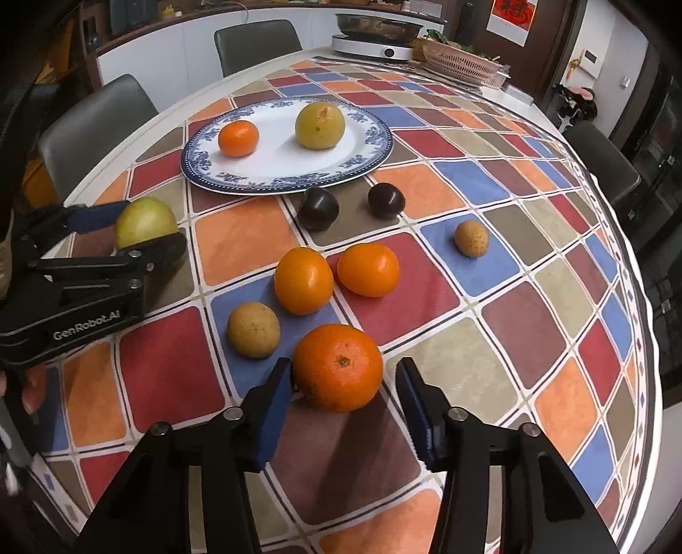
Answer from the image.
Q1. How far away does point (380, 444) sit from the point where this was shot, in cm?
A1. The camera is 11.8 centimetres from point (380, 444).

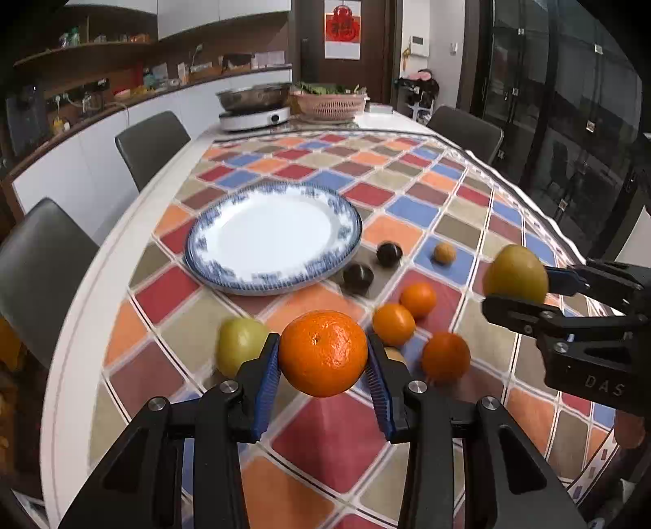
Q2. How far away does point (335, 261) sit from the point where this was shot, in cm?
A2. The camera is 25.1 centimetres from point (335, 261).

